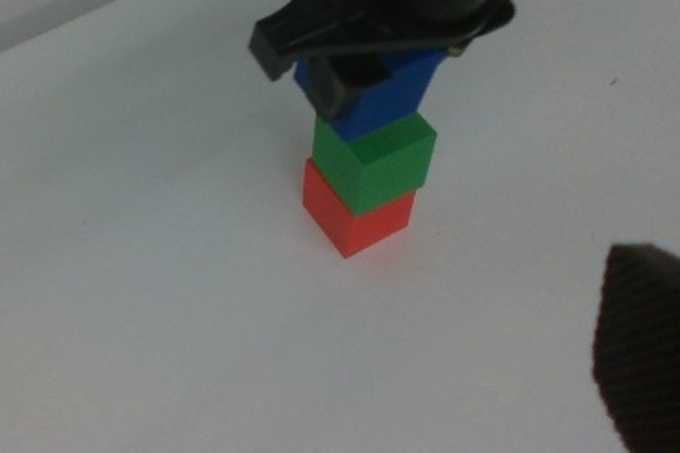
The forward offset of the green cube from the gripper's fingertips along the gripper's axis is 31.0 cm.
The lateral move that lines the hand up with the green cube is 7.3 cm to the right.
